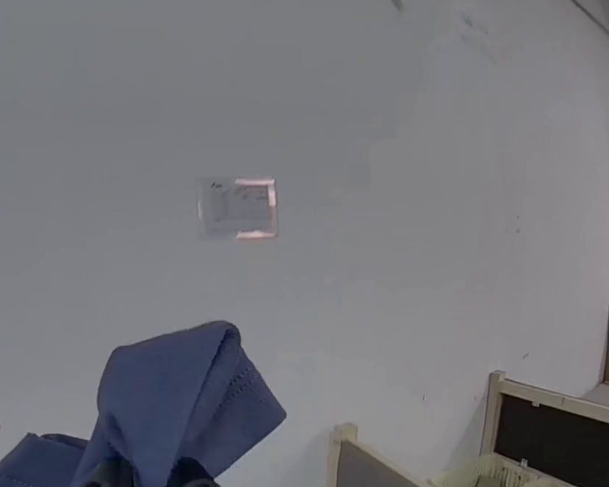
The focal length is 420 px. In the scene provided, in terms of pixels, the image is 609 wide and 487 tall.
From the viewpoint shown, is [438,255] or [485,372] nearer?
[438,255]

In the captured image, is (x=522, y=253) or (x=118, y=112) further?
(x=522, y=253)

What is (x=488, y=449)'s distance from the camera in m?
1.651

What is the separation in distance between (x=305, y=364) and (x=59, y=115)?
97.1cm

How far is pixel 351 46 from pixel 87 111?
3.073 feet

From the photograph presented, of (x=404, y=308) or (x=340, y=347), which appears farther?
(x=404, y=308)

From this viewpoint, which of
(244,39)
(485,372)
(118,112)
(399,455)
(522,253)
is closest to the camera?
(118,112)

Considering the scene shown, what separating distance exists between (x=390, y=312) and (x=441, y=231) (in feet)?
1.266

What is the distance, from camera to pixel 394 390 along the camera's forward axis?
1.398m

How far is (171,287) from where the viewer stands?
3.328 feet

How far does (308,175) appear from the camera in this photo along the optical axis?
1258mm

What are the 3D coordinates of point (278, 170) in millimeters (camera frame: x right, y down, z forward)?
(-71, -211, 1205)

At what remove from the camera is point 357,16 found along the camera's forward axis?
1.445m

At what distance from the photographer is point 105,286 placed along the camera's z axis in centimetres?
92.4

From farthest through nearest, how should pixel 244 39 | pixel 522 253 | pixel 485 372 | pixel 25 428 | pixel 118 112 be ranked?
pixel 522 253
pixel 485 372
pixel 244 39
pixel 118 112
pixel 25 428

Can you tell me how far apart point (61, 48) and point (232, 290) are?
0.807 meters

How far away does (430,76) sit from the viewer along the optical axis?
1.615 m

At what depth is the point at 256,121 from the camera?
1180 millimetres

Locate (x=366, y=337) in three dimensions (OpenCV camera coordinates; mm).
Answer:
(210, 294, 1338)

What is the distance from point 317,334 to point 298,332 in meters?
0.068

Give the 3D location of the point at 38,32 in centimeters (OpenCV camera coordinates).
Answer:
(-65.0, -59.2, 86.3)

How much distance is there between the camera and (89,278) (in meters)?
0.905

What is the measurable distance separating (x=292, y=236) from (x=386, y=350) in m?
0.513
